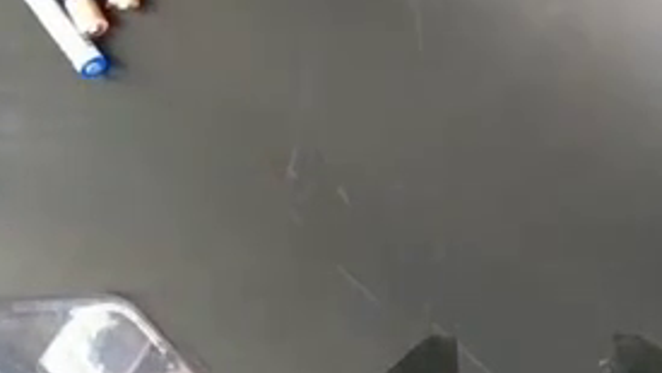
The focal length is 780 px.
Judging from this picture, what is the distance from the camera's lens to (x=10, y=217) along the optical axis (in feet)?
1.125

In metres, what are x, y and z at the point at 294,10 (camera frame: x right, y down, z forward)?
(-0.011, -0.058, 0.268)

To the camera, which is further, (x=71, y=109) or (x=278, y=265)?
(x=71, y=109)

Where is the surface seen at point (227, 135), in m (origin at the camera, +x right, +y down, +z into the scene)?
(-0.035, -0.017, 0.284)

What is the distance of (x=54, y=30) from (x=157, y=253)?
92mm

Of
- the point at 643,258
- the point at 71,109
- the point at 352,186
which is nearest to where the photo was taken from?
the point at 643,258

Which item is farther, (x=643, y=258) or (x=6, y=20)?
(x=6, y=20)

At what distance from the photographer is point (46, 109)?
330mm

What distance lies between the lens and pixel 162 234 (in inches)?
11.87

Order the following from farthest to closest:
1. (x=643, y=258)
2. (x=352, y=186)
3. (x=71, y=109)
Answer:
(x=71, y=109)
(x=352, y=186)
(x=643, y=258)

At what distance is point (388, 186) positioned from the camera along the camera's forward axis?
0.251 m

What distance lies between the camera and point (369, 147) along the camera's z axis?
10.02 inches

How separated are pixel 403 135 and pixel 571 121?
0.178 ft

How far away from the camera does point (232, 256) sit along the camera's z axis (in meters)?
0.285

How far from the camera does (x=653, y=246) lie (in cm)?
20.8

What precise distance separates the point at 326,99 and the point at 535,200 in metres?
0.079

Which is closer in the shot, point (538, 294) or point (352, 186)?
point (538, 294)

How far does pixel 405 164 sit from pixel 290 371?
85 millimetres

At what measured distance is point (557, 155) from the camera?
222 millimetres

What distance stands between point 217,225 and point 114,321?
59mm

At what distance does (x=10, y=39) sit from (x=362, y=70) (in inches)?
6.37

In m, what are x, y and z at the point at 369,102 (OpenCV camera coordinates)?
(0.013, -0.027, 0.254)

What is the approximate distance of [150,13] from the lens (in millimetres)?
301
